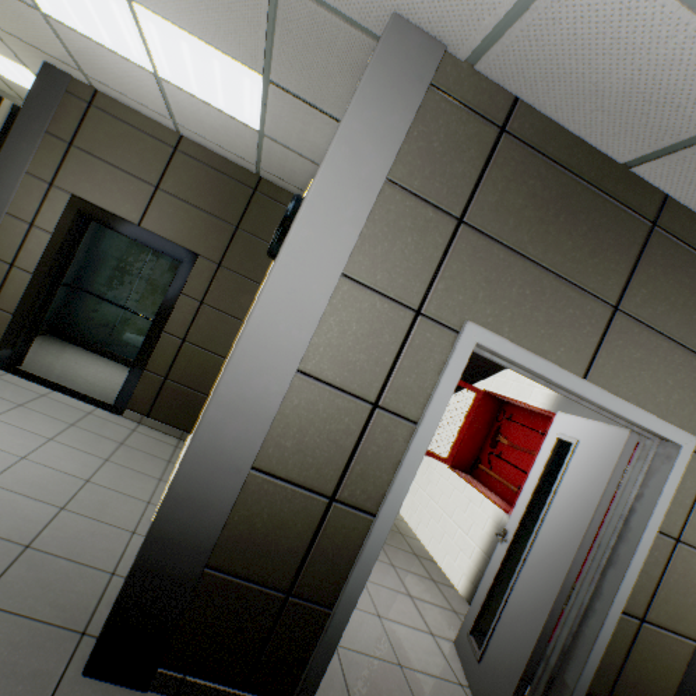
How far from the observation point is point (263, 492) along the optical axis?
211 centimetres

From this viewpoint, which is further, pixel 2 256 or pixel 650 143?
pixel 2 256

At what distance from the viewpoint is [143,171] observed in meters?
5.01

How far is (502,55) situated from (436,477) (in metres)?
5.20

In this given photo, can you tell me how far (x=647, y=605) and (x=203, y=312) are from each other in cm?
474

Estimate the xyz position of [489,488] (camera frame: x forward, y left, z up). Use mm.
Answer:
(5093, -1568, -1559)

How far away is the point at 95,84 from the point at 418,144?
14.6 ft

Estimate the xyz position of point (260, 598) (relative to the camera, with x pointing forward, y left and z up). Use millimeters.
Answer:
(2151, 422, -1195)

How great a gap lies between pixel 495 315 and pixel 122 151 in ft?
15.5

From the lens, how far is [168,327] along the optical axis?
5227 mm

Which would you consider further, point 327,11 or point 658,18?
point 327,11

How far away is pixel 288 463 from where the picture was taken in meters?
2.12

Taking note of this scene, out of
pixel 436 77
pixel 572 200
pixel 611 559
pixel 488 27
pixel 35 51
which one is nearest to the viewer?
pixel 488 27

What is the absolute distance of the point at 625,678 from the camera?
2.68 metres

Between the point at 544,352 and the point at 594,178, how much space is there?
0.95 meters

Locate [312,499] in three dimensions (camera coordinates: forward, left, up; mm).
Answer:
(2165, 176, -727)

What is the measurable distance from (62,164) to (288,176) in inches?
99.8

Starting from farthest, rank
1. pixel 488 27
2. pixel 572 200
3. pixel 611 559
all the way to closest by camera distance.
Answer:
pixel 611 559
pixel 572 200
pixel 488 27

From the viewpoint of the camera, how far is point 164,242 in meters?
5.10

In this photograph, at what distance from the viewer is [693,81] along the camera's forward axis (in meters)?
1.75

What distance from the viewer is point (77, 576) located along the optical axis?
250 centimetres

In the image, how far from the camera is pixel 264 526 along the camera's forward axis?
6.97ft
